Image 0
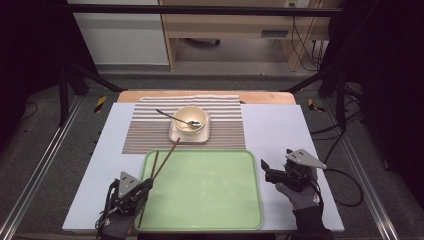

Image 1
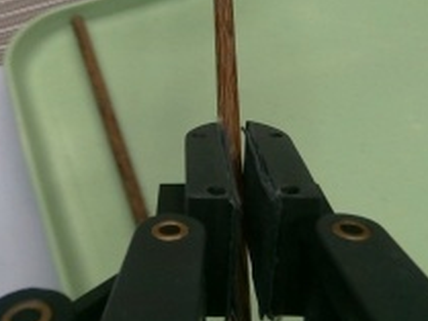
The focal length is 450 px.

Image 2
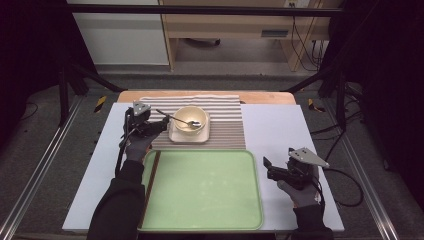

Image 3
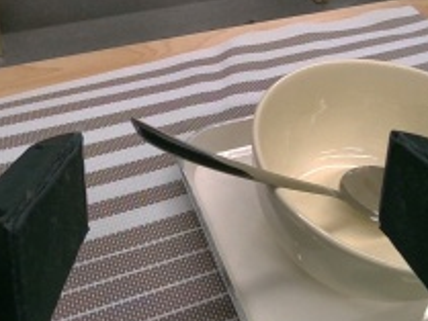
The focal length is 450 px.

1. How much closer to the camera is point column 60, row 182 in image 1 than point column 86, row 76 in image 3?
16.3 centimetres
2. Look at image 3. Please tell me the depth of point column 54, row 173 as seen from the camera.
roughly 8.1 centimetres
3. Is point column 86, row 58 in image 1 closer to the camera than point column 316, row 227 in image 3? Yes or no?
no
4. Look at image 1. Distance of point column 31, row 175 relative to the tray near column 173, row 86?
roughly 7.5 centimetres
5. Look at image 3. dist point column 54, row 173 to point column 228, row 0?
roughly 163.4 centimetres
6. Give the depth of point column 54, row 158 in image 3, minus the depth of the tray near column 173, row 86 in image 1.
-11.7 centimetres
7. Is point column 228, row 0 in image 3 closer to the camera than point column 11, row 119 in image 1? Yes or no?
no
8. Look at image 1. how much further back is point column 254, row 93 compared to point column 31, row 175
roughly 4.3 centimetres
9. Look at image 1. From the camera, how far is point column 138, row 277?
roughly 6.2 centimetres
